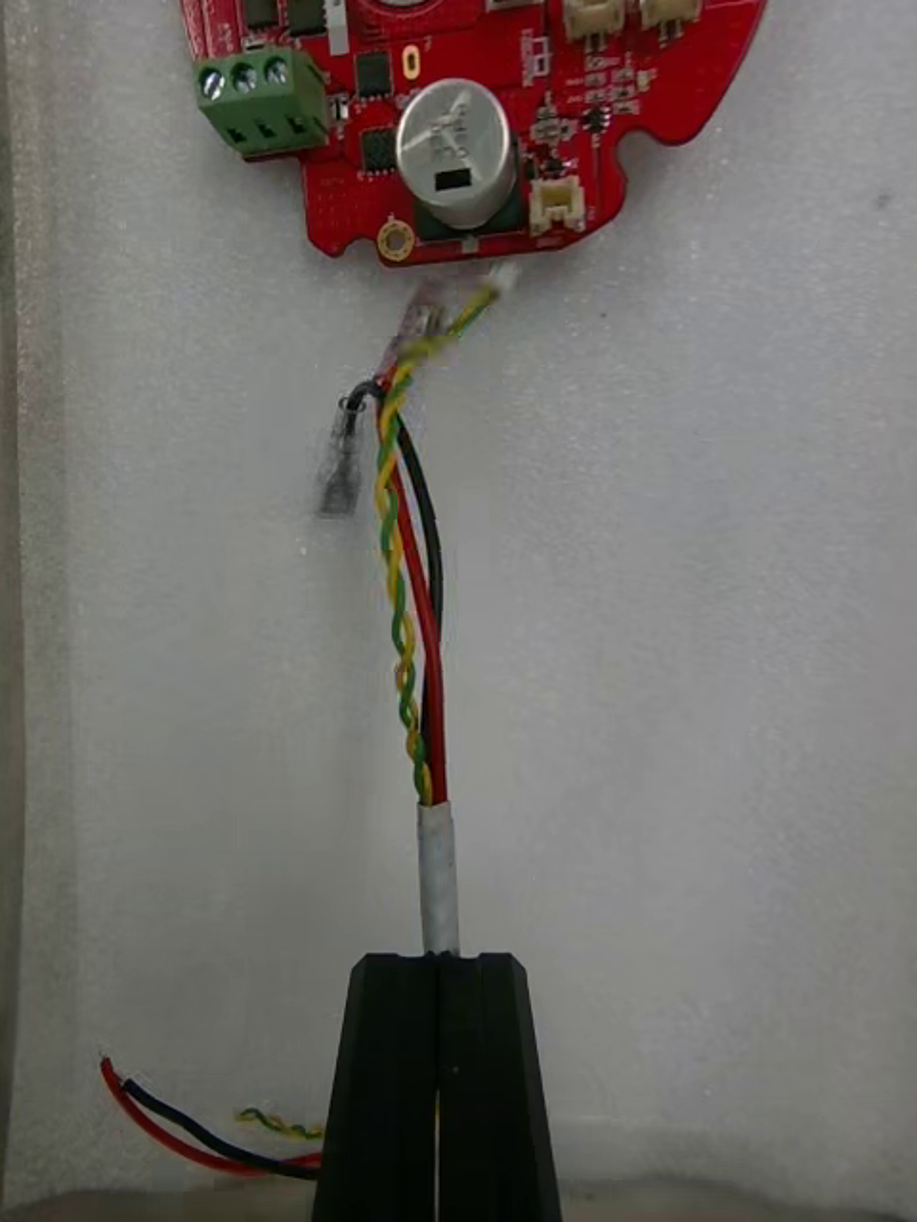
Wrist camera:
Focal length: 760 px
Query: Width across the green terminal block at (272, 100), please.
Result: 1.9 cm
